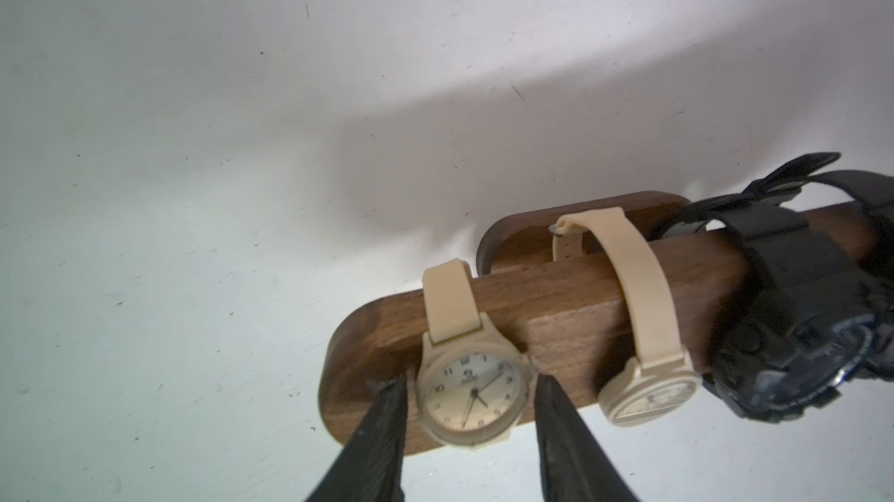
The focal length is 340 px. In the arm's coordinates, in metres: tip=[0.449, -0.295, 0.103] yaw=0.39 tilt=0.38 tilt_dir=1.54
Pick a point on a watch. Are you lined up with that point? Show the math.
Watch: at (475, 393)
Where the gripper would land: (474, 393)
Offset right in the image ≈ 0.000 m
Offset up in the image ≈ 0.002 m
Image right, in the arm's axes = (cos(yaw), sin(yaw)) = (cos(0.39), sin(0.39)) = (0.925, 0.380)
Image up, in the arm's axes = (-sin(yaw), cos(yaw)) = (-0.380, 0.925)
Move = offset right · image right + offset up · image up = 0.000 · (0.925, 0.380) + 0.002 · (-0.380, 0.925) = (-0.001, 0.002) m
New position = tip + move = (0.449, -0.295) + (-0.001, 0.002) = (0.448, -0.293) m
Distance to move = √((-0.001)² + 0.002²) = 0.002 m
Lined up (within 0.02 m)? 0.002 < 0.02, so yes
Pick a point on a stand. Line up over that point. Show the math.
Stand: at (565, 317)
Where the gripper would land: (474, 393)
Offset right in the image ≈ 0.027 m
Offset up in the image ≈ 0.018 m
Image right, in the arm's axes = (cos(yaw), sin(yaw)) = (cos(0.39), sin(0.39)) = (0.925, 0.380)
Image up, in the arm's axes = (-sin(yaw), cos(yaw)) = (-0.380, 0.925)
Move = offset right · image right + offset up · image up = 0.027 · (0.925, 0.380) + 0.018 · (-0.380, 0.925) = (0.018, 0.027) m
New position = tip + move = (0.449, -0.295) + (0.018, 0.027) = (0.467, -0.268) m
Distance to move = √(0.018² + 0.027²) = 0.032 m
Lined up already (within 0.02 m)? 0.032 ≥ 0.02, so no
